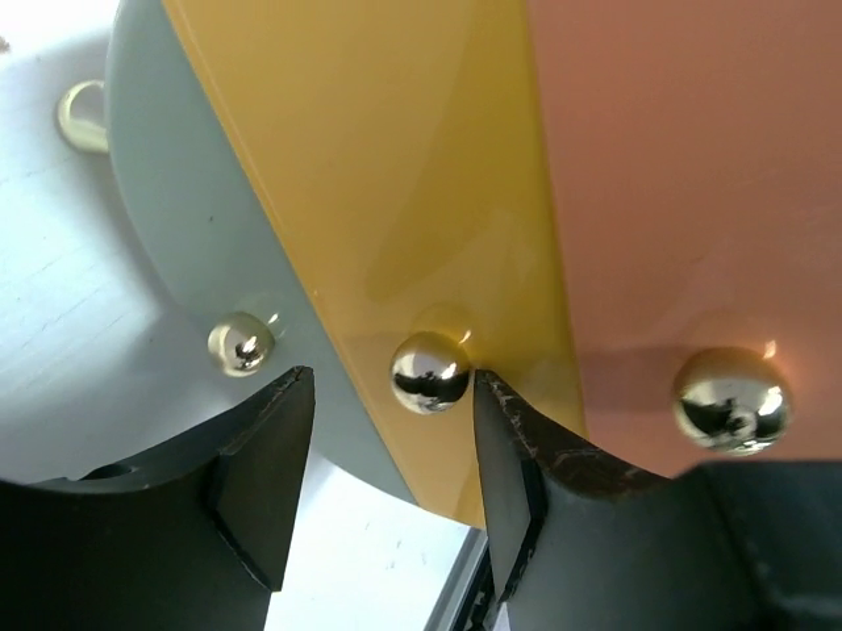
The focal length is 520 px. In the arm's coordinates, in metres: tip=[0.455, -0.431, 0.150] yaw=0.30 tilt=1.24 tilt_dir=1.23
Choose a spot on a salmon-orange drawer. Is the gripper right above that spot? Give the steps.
Salmon-orange drawer: pixel (684, 184)
Spot straight below the gripper: (392, 378)
Gap right in the picture ≈ -0.015 m (as if seen from straight overhead; perspective puts the point's pixel right of the landing spot)
Gap up in the picture ≈ 0.044 m
Picture right, in the arm's axes = (cos(yaw), sin(yaw)) = (cos(0.30), sin(0.30)) = (0.955, 0.296)
Picture up, in the arm's axes = (-sin(yaw), cos(yaw)) = (-0.296, 0.955)
Move = gap right × picture right + gap up × picture up = -0.015 × (0.955, 0.296) + 0.044 × (-0.296, 0.955) = (-0.027, 0.038) m
Goal = tip + move = (0.455, -0.431) + (-0.027, 0.038) = (0.428, -0.393) m
Length of the move = √((-0.027)² + 0.038²) = 0.047 m
Lined up (within 0.02 m)? 0.047 ≥ 0.02, so no
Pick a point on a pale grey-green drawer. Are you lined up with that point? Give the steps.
Pale grey-green drawer: pixel (198, 237)
Spot straight below the gripper: (392, 378)
Gap right in the picture ≈ -0.018 m
Gap up in the picture ≈ 0.043 m
Picture right, in the arm's axes = (cos(yaw), sin(yaw)) = (cos(0.30), sin(0.30)) = (0.955, 0.296)
Picture up, in the arm's axes = (-sin(yaw), cos(yaw)) = (-0.296, 0.955)
Move = gap right × picture right + gap up × picture up = -0.018 × (0.955, 0.296) + 0.043 × (-0.296, 0.955) = (-0.030, 0.036) m
Goal = tip + move = (0.455, -0.431) + (-0.030, 0.036) = (0.425, -0.395) m
Length of the move = √((-0.030)² + 0.036²) = 0.047 m
Lined up (within 0.02 m)? 0.047 ≥ 0.02, so no
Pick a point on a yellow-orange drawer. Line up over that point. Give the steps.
Yellow-orange drawer: pixel (395, 184)
Spot straight below the gripper: (392, 378)
Gap right in the picture ≈ -0.020 m
Gap up in the picture ≈ 0.050 m
Picture right, in the arm's axes = (cos(yaw), sin(yaw)) = (cos(0.30), sin(0.30)) = (0.955, 0.296)
Picture up, in the arm's axes = (-sin(yaw), cos(yaw)) = (-0.296, 0.955)
Move = gap right × picture right + gap up × picture up = -0.020 × (0.955, 0.296) + 0.050 × (-0.296, 0.955) = (-0.034, 0.042) m
Goal = tip + move = (0.455, -0.431) + (-0.034, 0.042) = (0.421, -0.389) m
Length of the move = √((-0.034)² + 0.042²) = 0.054 m
Lined up before the move (within 0.02 m)? 0.054 ≥ 0.02, so no
